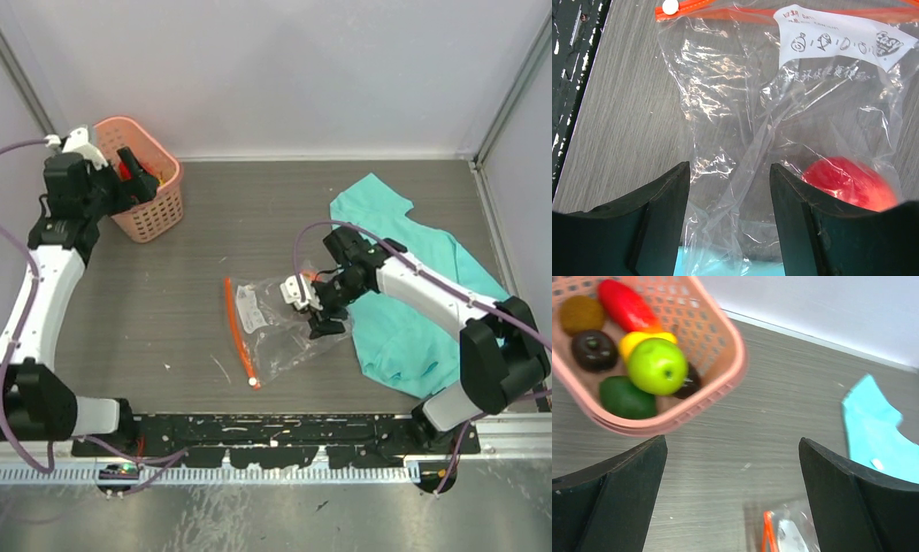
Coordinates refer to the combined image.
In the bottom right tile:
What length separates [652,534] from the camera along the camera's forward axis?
1.143 ft

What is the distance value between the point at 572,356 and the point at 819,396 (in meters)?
0.509

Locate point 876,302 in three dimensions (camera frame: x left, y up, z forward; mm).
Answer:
(-320, 254, 503)

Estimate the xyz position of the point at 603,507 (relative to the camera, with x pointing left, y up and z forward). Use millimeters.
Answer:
(46, -32, 78)

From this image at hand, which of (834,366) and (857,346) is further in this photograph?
(857,346)

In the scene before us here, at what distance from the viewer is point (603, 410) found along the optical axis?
8.32 inches

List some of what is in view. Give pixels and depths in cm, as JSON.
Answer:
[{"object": "teal cloth", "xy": [876, 431], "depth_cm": 59.8}, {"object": "green apple", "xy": [658, 366], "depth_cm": 28.6}, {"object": "pink basket", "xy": [717, 350], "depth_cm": 32.7}]

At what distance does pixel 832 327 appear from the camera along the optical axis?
586 mm

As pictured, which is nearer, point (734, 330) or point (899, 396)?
point (734, 330)

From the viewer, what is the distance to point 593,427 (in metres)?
0.352

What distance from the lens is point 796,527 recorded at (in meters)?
0.412

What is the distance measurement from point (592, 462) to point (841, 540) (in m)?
0.362

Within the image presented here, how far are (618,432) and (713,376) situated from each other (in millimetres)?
176

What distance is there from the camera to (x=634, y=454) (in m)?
0.107

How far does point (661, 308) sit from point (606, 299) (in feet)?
0.275

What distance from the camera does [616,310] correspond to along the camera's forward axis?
1.149ft

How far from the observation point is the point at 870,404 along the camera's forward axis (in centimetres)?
62.4

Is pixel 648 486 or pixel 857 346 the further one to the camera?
pixel 857 346
